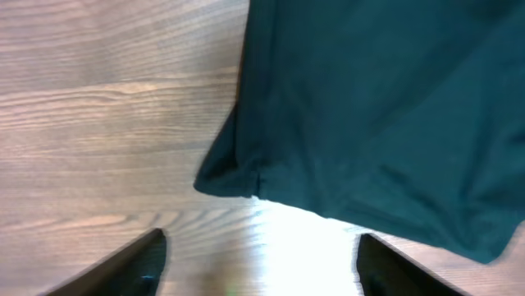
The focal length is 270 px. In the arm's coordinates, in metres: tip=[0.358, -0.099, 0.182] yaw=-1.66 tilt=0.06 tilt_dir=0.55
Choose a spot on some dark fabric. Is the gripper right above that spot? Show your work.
Dark fabric: at (371, 138)
Spot straight below the gripper: (270, 108)
Error right in the picture: about 0.106 m
Error up in the picture: about -0.031 m
Picture right, in the arm's axes = (cos(yaw), sin(yaw)) = (cos(-1.66), sin(-1.66)) = (-0.089, -0.996)
Picture up, in the arm's axes = (-sin(yaw), cos(yaw)) = (0.996, -0.089)
Move = error right * picture right + error up * picture up = 0.106 * (-0.089, -0.996) + (-0.031) * (0.996, -0.089) = (-0.040, -0.103) m
Target = tip + move = (0.358, -0.099) + (-0.040, -0.103) = (0.318, -0.202) m
Distance to move = sqrt((-0.040)^2 + (-0.103)^2) = 0.110 m
Lined up (within 0.02 m)? 0.110 >= 0.02, so no
